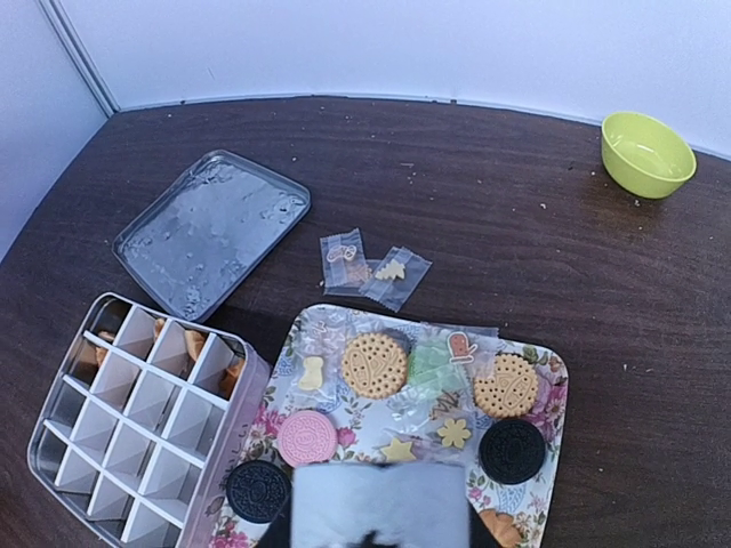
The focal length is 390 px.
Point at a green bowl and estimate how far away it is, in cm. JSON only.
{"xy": [648, 159], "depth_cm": 35.3}
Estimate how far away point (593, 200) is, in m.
0.347
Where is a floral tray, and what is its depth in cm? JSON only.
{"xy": [363, 421], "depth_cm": 26.2}
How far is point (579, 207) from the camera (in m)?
0.345
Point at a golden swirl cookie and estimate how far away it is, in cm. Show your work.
Position in the image: (374, 360)
Endpoints: (374, 333), (374, 399)
Apparent size = 399 - 333 = 66 px
Physical size ≈ 4.7 cm
Depth = focal length * physical size / apparent size = 390 * 4.7 / 66 = 27.8 cm
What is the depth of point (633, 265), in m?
0.302
